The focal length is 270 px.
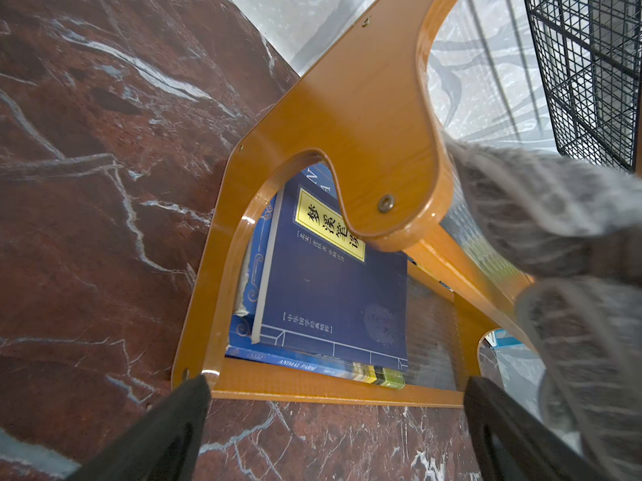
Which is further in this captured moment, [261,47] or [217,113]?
[261,47]

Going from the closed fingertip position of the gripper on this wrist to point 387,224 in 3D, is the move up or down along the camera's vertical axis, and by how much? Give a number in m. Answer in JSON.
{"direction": "up", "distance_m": 0.055}

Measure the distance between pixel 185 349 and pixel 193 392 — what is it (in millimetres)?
85

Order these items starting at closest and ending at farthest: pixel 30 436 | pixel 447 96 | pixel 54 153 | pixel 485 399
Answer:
pixel 485 399
pixel 30 436
pixel 54 153
pixel 447 96

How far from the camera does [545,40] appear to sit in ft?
1.11

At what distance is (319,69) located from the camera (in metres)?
0.18

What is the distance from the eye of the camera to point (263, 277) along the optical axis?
0.585ft

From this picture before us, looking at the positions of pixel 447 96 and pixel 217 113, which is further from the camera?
pixel 447 96

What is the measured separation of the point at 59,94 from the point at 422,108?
8.40 inches

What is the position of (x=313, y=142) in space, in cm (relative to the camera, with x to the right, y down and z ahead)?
(-0.4, -4.9, 14.5)

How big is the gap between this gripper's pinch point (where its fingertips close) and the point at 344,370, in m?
0.14

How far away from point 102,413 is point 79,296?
2.23 inches

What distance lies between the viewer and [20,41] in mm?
167

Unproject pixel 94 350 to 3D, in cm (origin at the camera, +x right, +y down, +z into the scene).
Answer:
(-11.6, 5.3, 14.6)

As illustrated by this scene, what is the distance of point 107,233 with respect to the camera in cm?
16.6

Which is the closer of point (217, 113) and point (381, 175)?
point (381, 175)

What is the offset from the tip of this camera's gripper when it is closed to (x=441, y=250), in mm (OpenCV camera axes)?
(43, -46, 10)

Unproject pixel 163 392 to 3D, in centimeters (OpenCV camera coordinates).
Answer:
(-9.0, 8.2, 16.1)

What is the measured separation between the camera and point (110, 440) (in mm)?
139

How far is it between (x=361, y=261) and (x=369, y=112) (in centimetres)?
15.9

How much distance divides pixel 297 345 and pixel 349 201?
0.377 ft

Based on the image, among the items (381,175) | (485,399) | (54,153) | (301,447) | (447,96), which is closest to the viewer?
(485,399)

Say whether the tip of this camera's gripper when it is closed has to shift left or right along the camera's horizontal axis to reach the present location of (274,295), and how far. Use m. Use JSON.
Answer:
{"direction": "left", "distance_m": 0.035}

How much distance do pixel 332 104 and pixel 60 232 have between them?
160mm

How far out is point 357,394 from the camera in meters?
0.24

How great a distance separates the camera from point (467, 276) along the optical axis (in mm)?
122

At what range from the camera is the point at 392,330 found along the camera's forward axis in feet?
0.89
